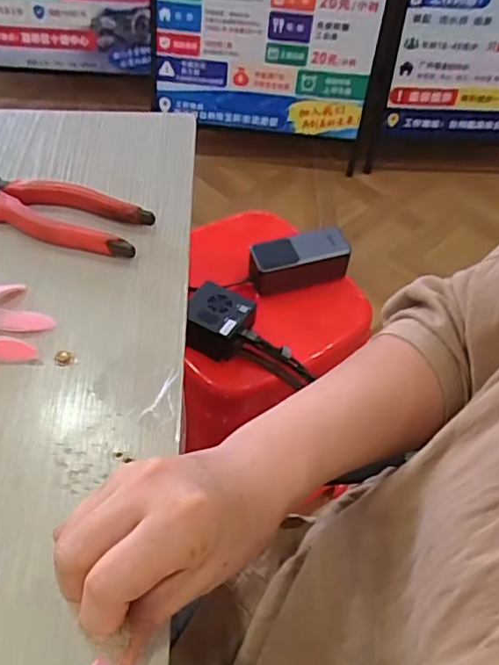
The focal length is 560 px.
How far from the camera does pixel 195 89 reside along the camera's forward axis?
1567 millimetres

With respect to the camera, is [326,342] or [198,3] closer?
[326,342]

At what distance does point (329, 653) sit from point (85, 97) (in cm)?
189.2

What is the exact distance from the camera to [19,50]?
1739 mm

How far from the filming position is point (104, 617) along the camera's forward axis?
7.30 inches

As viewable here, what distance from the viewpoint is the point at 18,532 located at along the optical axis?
26.8cm

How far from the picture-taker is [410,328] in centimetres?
35.7

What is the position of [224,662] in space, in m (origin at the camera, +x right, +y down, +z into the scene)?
(-0.018, 0.241, 0.364)

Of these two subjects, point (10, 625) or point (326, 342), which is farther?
point (326, 342)

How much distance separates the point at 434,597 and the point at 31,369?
253mm

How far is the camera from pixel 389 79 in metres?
1.569

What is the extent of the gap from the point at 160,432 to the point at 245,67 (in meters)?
1.388

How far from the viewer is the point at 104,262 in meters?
0.388

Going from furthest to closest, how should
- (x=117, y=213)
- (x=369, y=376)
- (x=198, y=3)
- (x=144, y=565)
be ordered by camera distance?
(x=198, y=3), (x=117, y=213), (x=369, y=376), (x=144, y=565)

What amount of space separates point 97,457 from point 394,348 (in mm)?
187

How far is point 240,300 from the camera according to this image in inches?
26.56

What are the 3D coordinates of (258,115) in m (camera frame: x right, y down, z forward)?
(0.015, -0.527, 1.576)

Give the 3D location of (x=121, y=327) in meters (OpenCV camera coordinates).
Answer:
(-0.082, 0.002, 0.354)

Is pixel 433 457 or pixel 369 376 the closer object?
pixel 433 457

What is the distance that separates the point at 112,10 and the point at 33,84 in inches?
12.91

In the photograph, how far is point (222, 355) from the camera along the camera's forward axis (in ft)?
2.220

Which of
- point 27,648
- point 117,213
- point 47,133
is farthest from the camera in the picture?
point 47,133

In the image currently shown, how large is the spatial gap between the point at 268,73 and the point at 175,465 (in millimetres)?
1475
